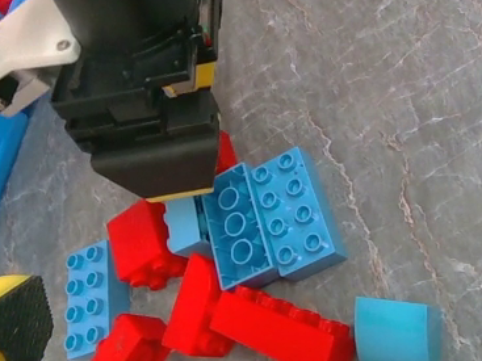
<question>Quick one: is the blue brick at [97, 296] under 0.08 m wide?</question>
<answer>Yes</answer>
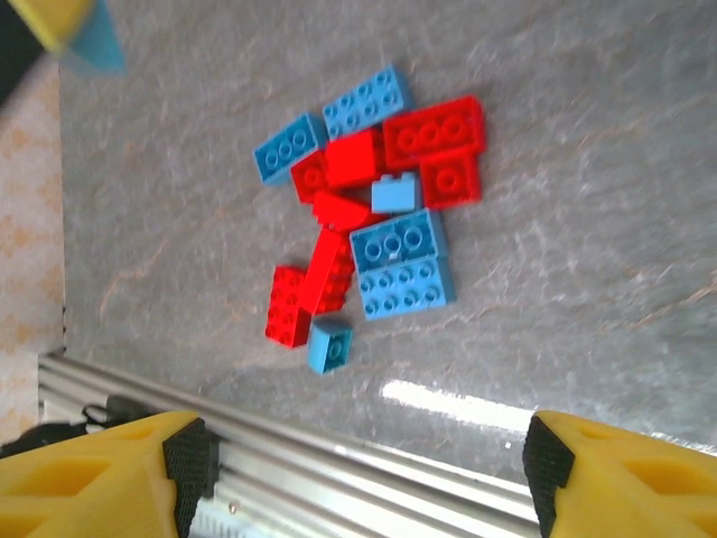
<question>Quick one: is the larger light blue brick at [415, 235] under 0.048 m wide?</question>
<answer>Yes</answer>
